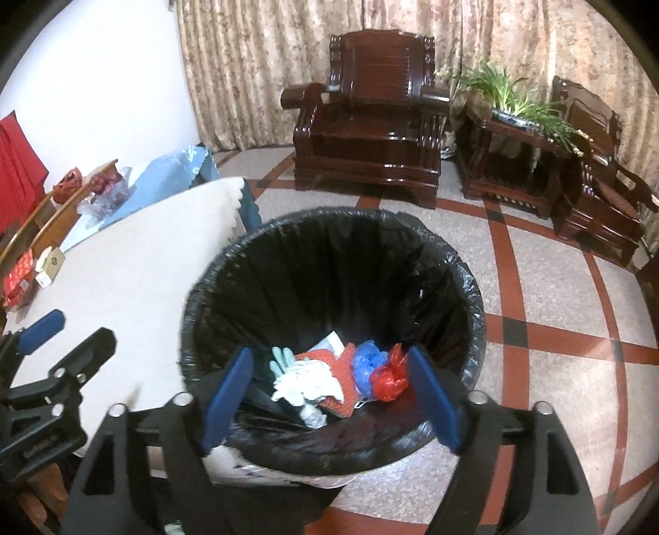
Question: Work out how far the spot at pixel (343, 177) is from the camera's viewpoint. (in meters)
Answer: It's about 1.263 m away.

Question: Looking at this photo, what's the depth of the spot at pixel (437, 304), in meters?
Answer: 0.292 m, roughly.

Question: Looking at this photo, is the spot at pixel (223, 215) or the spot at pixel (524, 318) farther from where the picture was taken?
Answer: It's the spot at pixel (524, 318).

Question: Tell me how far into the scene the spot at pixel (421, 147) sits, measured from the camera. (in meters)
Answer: Roughly 1.002 m.

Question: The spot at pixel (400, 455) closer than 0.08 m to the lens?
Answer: no

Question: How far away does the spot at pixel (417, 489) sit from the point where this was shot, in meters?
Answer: Somewhere near 0.448 m.

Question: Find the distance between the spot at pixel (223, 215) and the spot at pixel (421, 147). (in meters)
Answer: It comes to 0.960 m.

